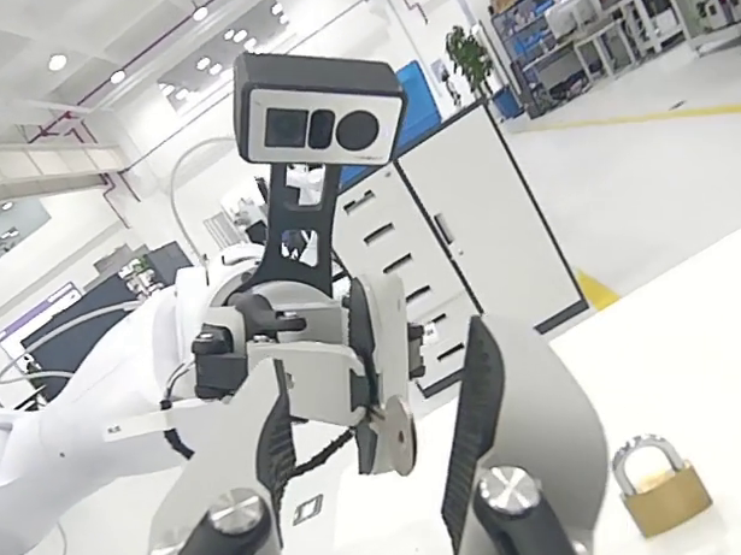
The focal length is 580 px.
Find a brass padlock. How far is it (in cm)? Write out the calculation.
Location: (664, 501)
Opposite edges: (623, 501), (688, 463)
Size in the image = √((688 − 623)² + (501 − 463)²) = 75 px
Real size ≈ 4.1 cm
Distance from the camera = focal length × real size ÷ size in the image = 580 × 4.1 ÷ 75 = 31.7 cm
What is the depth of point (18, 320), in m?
5.69
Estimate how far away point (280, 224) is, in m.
0.26
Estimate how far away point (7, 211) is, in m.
5.67
